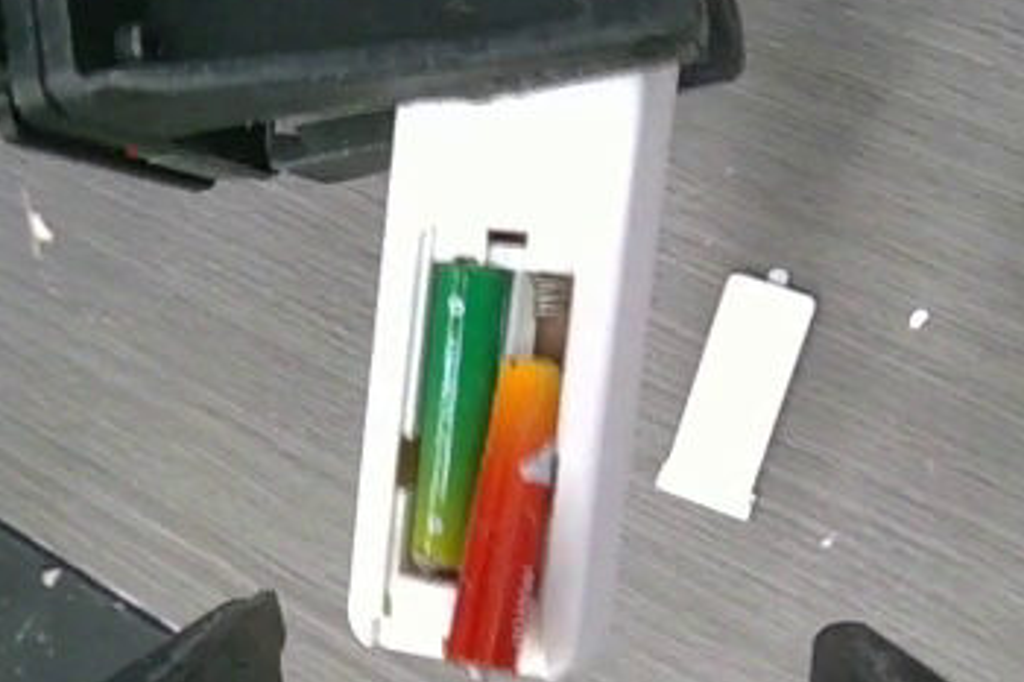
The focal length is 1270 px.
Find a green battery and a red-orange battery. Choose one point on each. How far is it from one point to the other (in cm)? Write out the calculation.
Green battery: at (469, 288), depth ≈ 17.5 cm
Red-orange battery: at (519, 452), depth ≈ 17.3 cm
Gap in the image plane ≈ 2.4 cm
Depth gap = 17.5 - 17.3 = 0.2 cm
Total distance = sqrt(gap in the image plane^2 + depth gap^2) = sqrt(2.4^2 + 0.2^2) = 2.4 cm
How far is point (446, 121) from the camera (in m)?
0.174
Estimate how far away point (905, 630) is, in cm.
33.3
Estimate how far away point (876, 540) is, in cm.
33.2
